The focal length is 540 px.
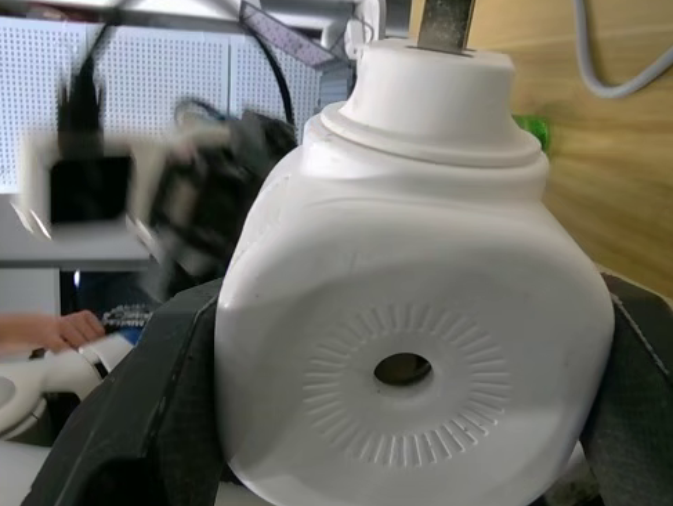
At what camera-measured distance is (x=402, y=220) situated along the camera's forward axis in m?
0.069

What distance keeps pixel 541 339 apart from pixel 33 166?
238mm

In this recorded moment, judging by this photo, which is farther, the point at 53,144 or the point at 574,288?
the point at 53,144

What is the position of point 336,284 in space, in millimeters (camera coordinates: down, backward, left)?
(4, -72, 0)

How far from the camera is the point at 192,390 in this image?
7.3cm

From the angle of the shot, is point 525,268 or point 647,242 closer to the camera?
point 525,268

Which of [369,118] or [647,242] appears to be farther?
[647,242]

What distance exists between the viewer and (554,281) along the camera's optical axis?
0.232ft

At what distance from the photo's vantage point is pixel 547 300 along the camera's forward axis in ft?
0.236

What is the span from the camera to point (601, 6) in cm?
34.1

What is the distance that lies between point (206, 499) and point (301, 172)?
1.93 inches

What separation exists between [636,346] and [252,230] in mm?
55

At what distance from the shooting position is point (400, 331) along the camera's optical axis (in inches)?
3.02

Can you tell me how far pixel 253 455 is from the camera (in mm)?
84

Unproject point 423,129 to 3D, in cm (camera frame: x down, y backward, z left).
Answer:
(-1.7, -7.2, -1.2)

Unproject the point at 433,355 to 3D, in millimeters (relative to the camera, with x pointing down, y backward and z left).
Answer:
(15, -79, -14)

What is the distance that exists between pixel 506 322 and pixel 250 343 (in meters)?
0.035

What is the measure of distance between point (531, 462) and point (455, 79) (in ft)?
0.194

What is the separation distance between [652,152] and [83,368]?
0.389m

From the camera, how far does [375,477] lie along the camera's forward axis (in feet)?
0.286

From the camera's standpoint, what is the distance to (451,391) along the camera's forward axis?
0.082m
